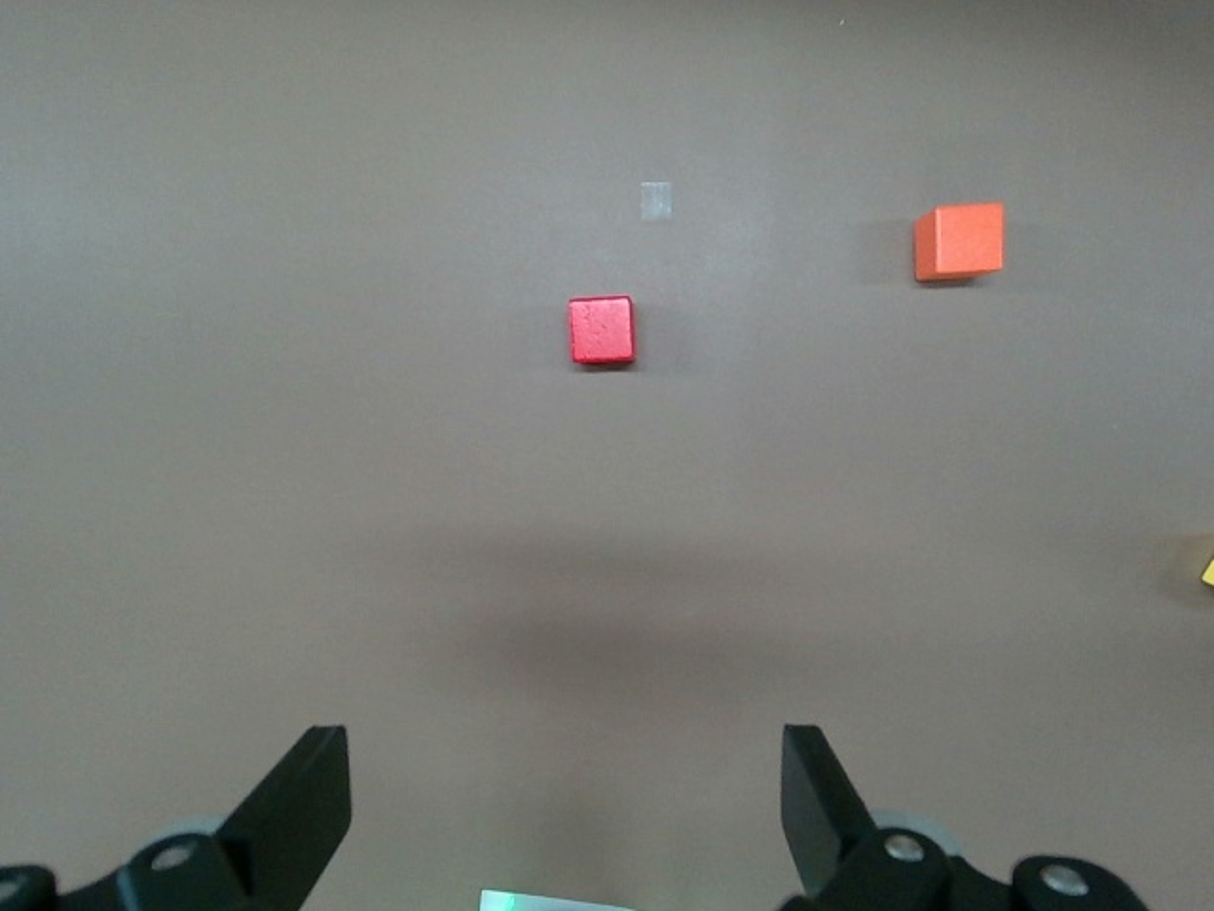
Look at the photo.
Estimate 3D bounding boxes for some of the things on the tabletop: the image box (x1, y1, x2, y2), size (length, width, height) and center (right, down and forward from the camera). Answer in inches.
- orange cube: [914, 201, 1003, 281], [2.1, 2.1, 1.9], [10.6, -6.4, 22.3] in

